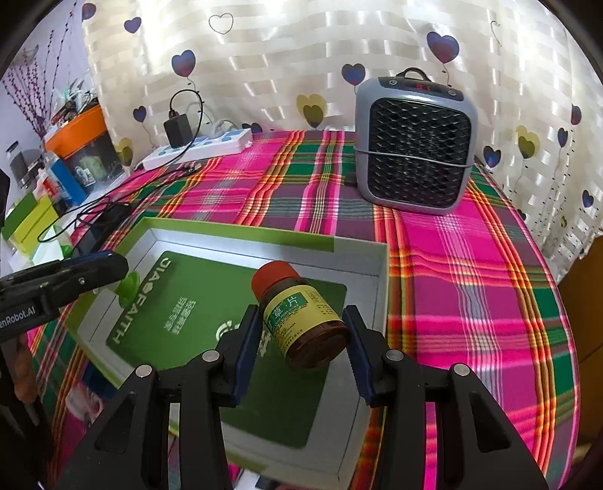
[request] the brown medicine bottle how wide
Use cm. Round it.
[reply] To grasp the brown medicine bottle, the gripper must open about 3cm.
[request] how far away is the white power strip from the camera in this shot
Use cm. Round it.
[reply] From the viewpoint of this photo, the white power strip is 36cm away.
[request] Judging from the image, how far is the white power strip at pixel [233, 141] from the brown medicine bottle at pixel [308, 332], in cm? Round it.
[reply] The segment joining the white power strip at pixel [233, 141] and the brown medicine bottle at pixel [308, 332] has a length of 37cm.
